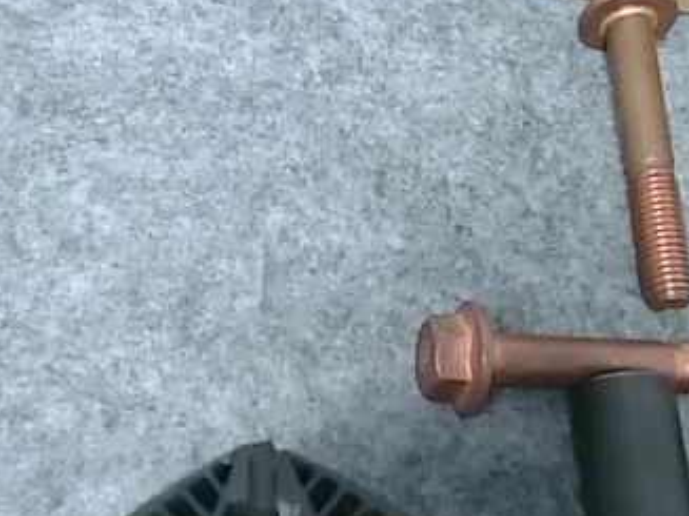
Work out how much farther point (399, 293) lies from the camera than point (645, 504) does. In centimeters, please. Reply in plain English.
3.0 centimetres, approximately.
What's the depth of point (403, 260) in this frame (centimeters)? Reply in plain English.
18.8 centimetres or so.
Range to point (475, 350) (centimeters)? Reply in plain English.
Close to 16.5 centimetres.
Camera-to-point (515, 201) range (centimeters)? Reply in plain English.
19.7 centimetres from the camera.
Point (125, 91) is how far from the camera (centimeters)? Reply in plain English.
20.1 centimetres or so.
